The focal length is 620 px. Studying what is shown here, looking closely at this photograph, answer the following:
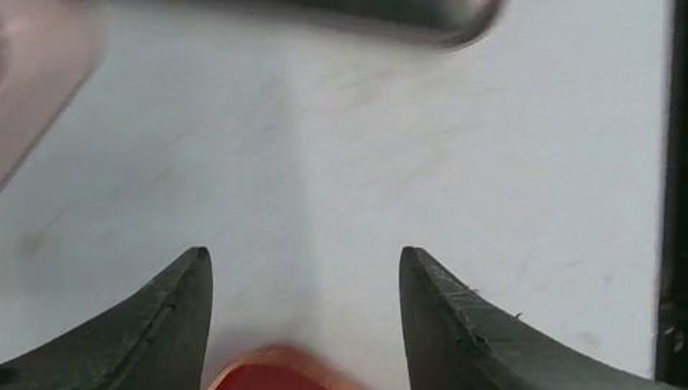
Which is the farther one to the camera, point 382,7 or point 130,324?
point 382,7

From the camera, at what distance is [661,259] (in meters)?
0.24

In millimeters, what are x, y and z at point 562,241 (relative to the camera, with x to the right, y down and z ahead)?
(84, 18, 245)

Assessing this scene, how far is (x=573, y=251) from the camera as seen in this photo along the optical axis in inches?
9.65

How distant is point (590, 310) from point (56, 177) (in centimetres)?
23.2

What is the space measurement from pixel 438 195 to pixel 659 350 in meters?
0.11

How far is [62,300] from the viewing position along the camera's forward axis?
28.4cm

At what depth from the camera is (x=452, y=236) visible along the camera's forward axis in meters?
0.25

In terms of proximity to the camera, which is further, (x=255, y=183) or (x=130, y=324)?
(x=255, y=183)

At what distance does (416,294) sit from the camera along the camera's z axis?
0.400ft

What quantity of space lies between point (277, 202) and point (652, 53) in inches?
5.92

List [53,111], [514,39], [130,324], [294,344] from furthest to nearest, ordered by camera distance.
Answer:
[294,344], [53,111], [514,39], [130,324]

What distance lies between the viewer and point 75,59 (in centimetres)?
23.6

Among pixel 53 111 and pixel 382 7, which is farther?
pixel 53 111

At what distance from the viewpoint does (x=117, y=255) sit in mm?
274

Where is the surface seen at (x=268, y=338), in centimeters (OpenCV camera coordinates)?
(-3.4, 6.4, 27.6)

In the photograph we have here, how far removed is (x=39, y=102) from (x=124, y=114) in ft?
0.11

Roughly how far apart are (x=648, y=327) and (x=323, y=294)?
0.13 m

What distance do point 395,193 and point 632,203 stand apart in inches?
3.50

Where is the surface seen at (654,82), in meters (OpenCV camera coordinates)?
(0.110, -0.040, 0.224)

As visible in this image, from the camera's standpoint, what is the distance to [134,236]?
0.885ft

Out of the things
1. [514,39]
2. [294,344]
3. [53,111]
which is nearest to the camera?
[514,39]

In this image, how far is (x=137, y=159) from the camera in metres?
0.26
